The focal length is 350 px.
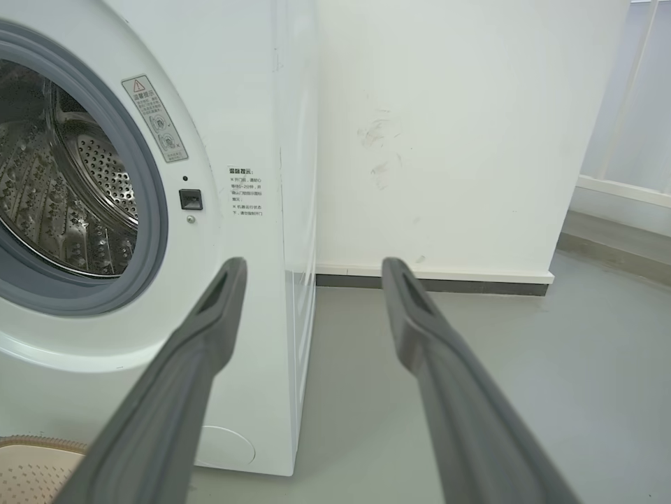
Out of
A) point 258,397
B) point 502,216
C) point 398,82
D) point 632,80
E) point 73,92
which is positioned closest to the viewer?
point 73,92

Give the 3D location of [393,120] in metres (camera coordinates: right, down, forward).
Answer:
(0.145, -0.330, 0.879)

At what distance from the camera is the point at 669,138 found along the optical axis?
4.008 ft

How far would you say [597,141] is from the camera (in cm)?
133.1

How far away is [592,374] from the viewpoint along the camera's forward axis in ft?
2.652

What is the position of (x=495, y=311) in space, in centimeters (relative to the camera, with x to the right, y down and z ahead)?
(44.9, 16.8, 100.6)

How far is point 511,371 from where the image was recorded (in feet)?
2.665

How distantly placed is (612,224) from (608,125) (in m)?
0.385

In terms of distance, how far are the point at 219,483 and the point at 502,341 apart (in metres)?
0.718

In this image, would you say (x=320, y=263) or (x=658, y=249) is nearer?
(x=320, y=263)

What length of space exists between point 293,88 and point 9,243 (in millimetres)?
482

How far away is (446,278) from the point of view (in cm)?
104.9

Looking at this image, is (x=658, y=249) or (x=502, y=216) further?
(x=658, y=249)

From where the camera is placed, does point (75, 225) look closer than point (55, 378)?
No

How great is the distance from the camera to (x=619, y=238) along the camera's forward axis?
132.6 cm

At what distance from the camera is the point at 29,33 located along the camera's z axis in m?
0.283

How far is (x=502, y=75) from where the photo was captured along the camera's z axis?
0.822 meters

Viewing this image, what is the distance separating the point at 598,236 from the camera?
1.335 meters

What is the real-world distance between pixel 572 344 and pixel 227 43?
39.58 inches

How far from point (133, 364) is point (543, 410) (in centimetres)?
76.1

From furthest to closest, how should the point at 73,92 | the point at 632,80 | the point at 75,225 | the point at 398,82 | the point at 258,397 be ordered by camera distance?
the point at 632,80 > the point at 398,82 > the point at 75,225 > the point at 258,397 > the point at 73,92

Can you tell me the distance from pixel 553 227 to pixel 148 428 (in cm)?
111.6

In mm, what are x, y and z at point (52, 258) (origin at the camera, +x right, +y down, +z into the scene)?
(-453, 11, 514)
